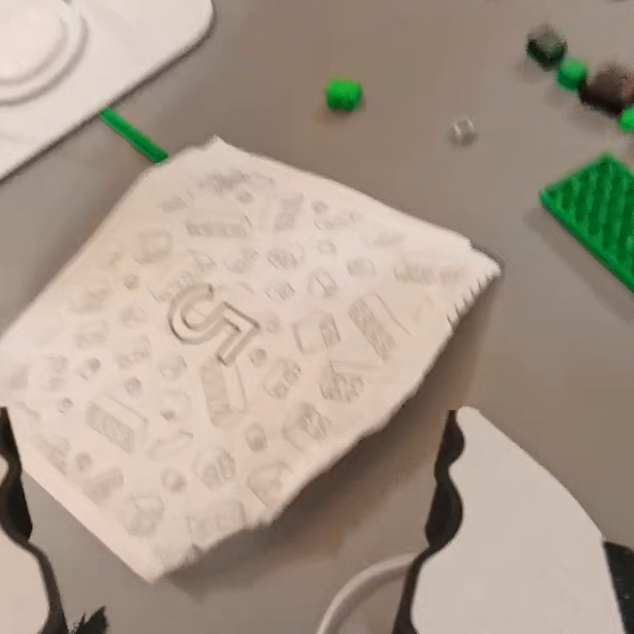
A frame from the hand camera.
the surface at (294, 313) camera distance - 9.3 inches
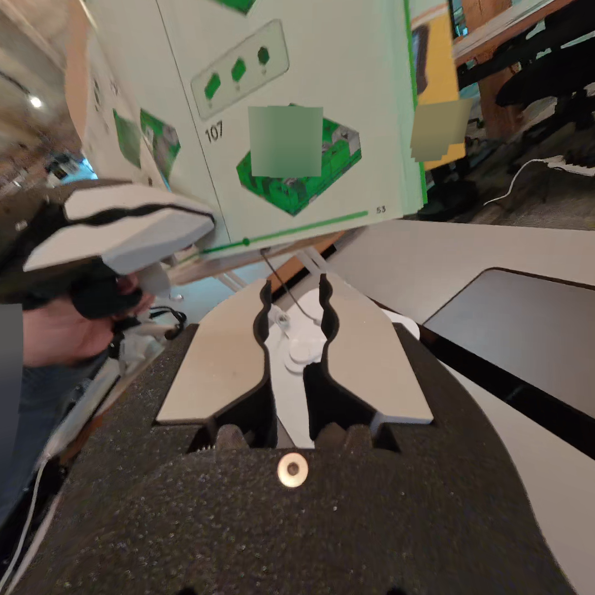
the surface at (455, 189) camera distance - 65.9 inches
